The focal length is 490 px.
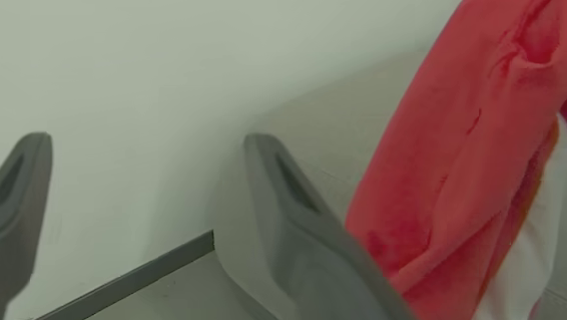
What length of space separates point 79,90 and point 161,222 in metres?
0.279

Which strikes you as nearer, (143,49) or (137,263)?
(143,49)

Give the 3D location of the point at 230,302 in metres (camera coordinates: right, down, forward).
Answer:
(-0.084, 0.220, 0.801)

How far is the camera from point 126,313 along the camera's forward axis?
0.743 metres

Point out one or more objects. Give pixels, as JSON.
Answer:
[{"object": "hanging jersey", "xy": [470, 131]}]

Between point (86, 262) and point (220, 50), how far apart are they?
35.9 cm

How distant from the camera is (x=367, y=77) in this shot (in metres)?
0.738

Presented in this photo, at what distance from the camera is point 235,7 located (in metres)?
0.679

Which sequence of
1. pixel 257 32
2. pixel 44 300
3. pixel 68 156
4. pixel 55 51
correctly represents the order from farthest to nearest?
1. pixel 257 32
2. pixel 44 300
3. pixel 68 156
4. pixel 55 51

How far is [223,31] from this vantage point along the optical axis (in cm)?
68.3

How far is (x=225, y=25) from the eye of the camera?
680 mm

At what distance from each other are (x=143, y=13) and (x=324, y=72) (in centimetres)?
40.8

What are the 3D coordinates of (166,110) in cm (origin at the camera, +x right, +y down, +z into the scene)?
(-15.9, -6.5, 66.8)

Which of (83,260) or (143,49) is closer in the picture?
(143,49)

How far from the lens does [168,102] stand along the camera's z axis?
2.174ft

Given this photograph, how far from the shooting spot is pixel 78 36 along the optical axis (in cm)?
51.7

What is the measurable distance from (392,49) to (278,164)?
978mm

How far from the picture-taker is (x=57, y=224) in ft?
1.990
